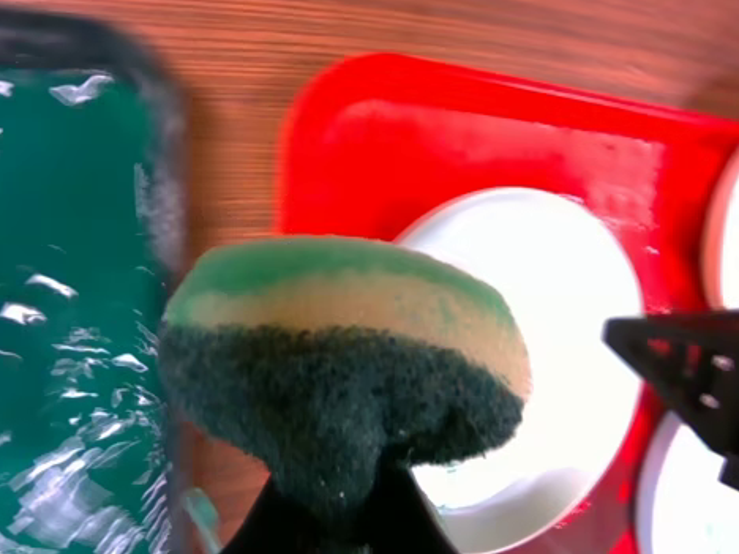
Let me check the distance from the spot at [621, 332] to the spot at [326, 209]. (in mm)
about 174 mm
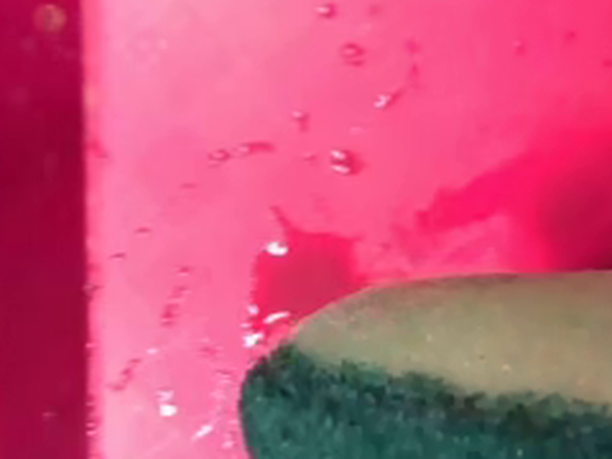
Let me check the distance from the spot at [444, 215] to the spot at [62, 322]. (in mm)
about 61 mm
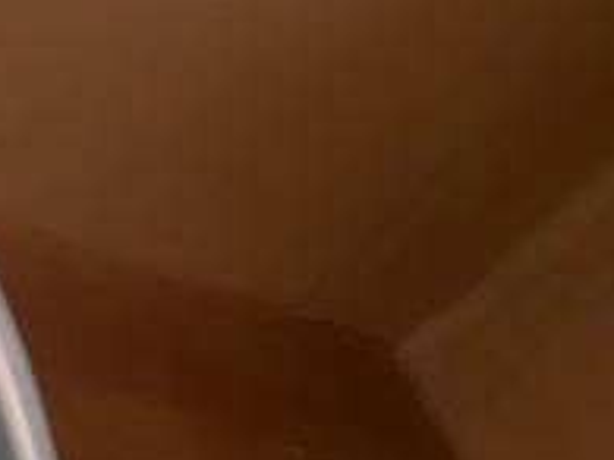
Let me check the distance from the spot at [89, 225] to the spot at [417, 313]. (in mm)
about 368 mm
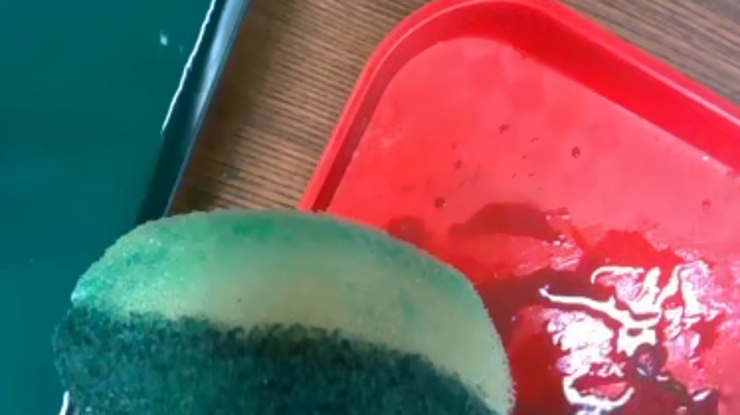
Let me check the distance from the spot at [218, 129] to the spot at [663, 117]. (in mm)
about 163 mm
